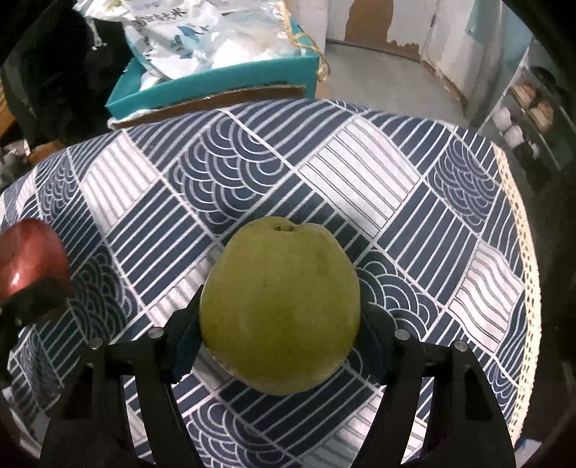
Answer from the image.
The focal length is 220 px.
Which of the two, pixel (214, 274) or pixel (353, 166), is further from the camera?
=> It would be pixel (353, 166).
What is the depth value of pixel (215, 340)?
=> Looks like 8.3 cm.
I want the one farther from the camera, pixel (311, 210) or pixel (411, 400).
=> Pixel (311, 210), I'd say.
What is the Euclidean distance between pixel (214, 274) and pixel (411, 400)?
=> Straight line: 8.9 cm.
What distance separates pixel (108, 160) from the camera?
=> That's 15.2 cm.
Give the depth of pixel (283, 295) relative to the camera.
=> Pixel (283, 295) sits about 7.7 cm away.
